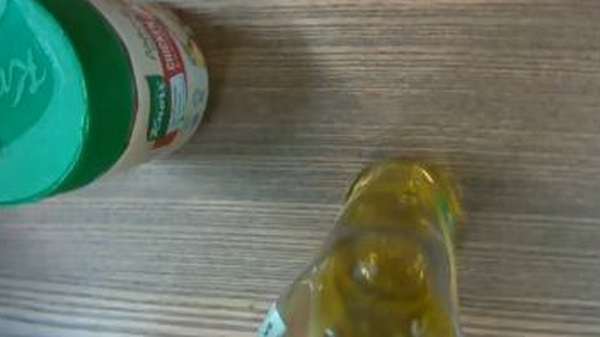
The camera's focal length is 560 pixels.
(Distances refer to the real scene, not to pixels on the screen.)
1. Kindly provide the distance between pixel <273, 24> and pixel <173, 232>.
About 10.2 cm, straight-line.
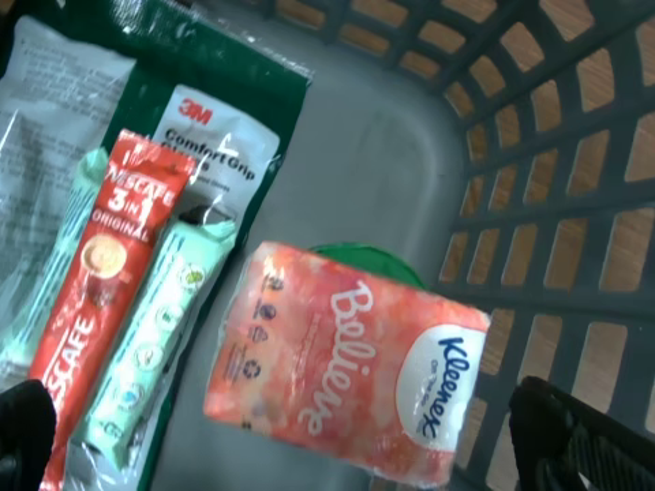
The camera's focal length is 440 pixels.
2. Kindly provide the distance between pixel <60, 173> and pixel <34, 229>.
About 2.8 cm, straight-line.
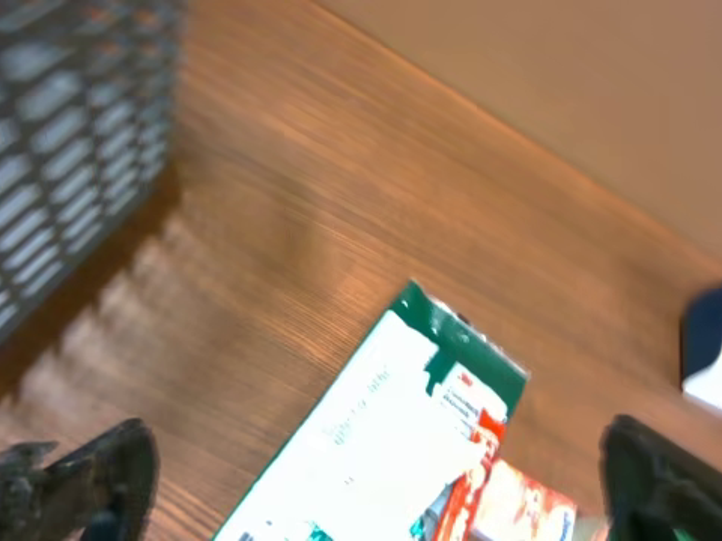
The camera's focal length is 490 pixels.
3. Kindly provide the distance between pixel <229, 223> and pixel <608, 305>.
About 39.0 cm, straight-line.
